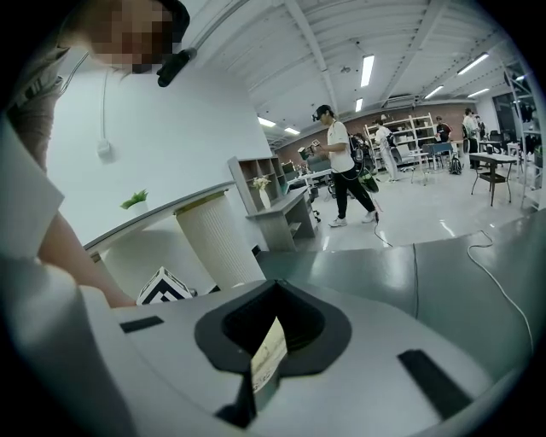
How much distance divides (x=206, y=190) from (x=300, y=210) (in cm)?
142.5

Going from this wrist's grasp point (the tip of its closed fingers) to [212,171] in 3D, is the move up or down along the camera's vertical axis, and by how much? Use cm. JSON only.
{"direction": "up", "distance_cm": 47.6}

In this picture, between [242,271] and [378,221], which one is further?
[378,221]

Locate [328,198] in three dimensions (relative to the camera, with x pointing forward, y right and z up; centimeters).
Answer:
(339.4, 146.5, 51.1)

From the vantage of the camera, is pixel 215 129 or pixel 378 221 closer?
pixel 215 129

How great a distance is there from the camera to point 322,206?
3013 millimetres

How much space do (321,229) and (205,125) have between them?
2.058 metres

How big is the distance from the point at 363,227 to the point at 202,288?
6.559ft

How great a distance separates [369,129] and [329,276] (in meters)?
6.076

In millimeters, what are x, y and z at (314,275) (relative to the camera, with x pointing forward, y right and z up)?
(838, 270, -408)

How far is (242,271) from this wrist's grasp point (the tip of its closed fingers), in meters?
0.617

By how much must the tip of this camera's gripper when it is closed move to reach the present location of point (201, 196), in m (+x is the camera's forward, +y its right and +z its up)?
(0.357, -0.283, 0.132)

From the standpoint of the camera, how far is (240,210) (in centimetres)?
130.1

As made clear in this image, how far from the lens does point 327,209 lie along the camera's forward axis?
2711 mm

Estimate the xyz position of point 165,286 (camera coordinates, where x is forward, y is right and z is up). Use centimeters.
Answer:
(14.3, -16.2, -10.3)

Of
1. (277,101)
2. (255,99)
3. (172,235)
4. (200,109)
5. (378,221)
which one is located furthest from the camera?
(277,101)

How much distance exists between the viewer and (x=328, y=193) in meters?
3.846

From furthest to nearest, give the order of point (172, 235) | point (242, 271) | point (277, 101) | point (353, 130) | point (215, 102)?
point (353, 130)
point (277, 101)
point (215, 102)
point (172, 235)
point (242, 271)

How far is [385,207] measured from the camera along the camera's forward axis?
182.4 centimetres

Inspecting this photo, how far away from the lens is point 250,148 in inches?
61.73

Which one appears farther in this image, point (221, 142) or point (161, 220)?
point (221, 142)

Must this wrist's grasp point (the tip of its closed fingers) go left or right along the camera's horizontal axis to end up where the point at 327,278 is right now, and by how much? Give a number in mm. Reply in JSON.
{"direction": "right", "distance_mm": 345}

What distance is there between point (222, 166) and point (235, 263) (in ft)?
3.221

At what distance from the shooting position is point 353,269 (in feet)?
2.442

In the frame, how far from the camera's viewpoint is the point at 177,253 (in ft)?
2.475

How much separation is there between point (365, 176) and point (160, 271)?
6.425 ft

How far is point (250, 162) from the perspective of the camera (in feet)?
4.685
